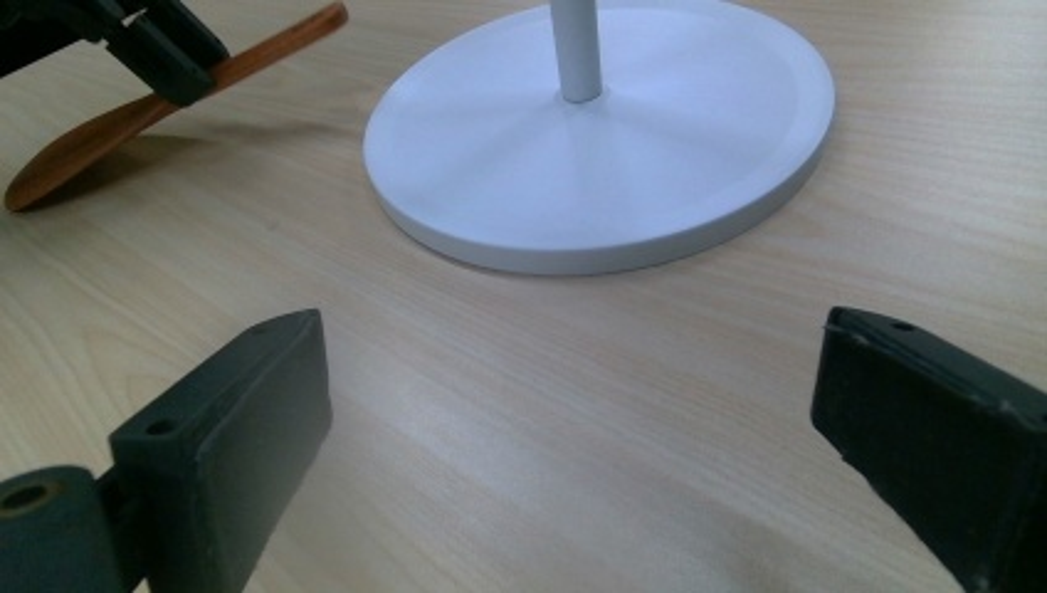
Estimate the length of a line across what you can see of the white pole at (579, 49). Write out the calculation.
Physical span ≈ 1.8 cm
Opposite edges: (557, 52), (599, 48)
Span in pixels = sqrt((599 - 557)^2 + (52 - 48)^2) = 42 px
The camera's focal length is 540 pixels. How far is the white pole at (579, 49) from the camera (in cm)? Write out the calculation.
Distance = focal length * physical span / span in pixels = 540 * 1.8 / 42 = 23.1 cm
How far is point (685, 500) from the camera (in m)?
0.134
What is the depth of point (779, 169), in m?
0.189
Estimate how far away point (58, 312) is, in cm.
22.6
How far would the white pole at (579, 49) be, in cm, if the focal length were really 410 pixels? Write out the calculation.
Distance = focal length * physical span / span in pixels = 410 * 1.8 / 42 = 17.6 cm
